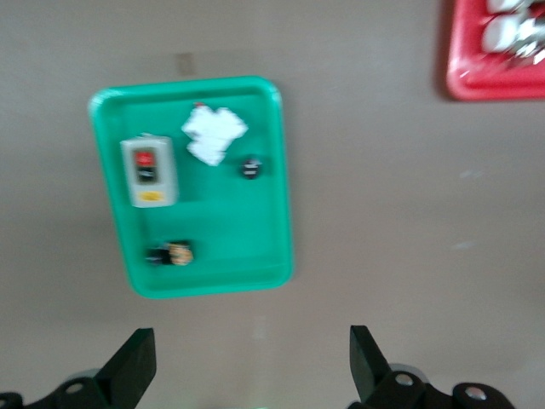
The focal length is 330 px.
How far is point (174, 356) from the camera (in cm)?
61.9
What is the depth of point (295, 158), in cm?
51.7
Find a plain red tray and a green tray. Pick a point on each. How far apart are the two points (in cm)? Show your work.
Plain red tray: pixel (478, 76), depth ~ 49.3 cm
Green tray: pixel (233, 217), depth ~ 53.8 cm
Gap in the image plane ~ 43.1 cm
Depth gap = 53.8 - 49.3 = 4.5 cm
Distance = sqrt(gap in the image plane**2 + depth gap**2) = sqrt(43.1**2 + 4.5**2) = 43.3 cm
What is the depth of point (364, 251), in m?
0.57
